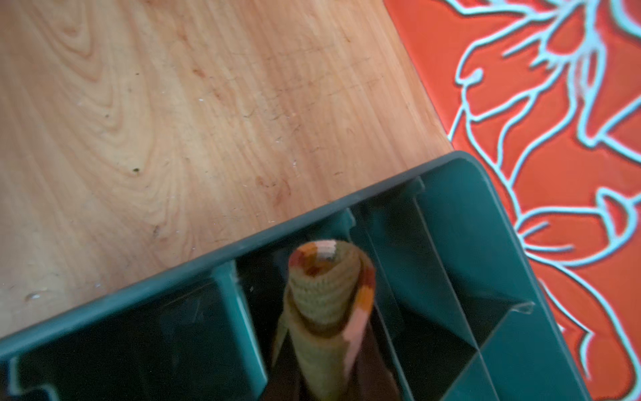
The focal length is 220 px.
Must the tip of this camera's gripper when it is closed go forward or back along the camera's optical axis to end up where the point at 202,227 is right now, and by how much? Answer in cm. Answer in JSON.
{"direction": "forward", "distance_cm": 6.4}

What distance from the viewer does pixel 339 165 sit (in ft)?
0.723

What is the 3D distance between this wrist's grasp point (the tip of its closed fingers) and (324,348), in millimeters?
39

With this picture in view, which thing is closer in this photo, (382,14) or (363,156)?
(363,156)

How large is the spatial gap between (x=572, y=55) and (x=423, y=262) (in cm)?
24.6

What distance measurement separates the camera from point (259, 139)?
7.56 inches

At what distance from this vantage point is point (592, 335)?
27.3 cm

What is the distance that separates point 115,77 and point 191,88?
0.151ft

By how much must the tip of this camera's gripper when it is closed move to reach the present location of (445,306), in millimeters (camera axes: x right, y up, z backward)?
(85, -23, -63)

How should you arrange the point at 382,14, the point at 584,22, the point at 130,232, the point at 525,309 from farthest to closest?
the point at 382,14
the point at 584,22
the point at 525,309
the point at 130,232

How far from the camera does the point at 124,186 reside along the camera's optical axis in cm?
14.5

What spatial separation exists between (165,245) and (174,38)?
15.4 cm

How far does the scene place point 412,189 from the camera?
0.153 meters

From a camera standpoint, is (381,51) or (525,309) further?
(381,51)

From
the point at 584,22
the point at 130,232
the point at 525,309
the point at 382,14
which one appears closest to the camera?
the point at 130,232

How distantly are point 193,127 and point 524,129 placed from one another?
0.347 m

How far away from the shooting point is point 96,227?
134 millimetres

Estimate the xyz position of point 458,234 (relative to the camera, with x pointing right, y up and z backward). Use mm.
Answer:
(115, -33, -195)

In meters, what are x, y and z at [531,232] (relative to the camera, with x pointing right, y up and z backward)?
(0.266, -0.047, -0.289)

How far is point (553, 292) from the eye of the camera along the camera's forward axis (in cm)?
29.1

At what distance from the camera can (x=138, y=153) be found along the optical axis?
153mm

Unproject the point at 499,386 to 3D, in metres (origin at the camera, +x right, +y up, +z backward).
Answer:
(0.155, -0.161, -0.200)

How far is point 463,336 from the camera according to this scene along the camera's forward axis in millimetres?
152

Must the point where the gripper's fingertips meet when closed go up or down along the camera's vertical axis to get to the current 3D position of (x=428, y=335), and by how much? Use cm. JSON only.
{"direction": "down", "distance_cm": 5.1}

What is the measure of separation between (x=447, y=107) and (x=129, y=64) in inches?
14.06

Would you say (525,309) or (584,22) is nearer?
(525,309)

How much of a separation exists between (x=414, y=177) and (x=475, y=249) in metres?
0.096
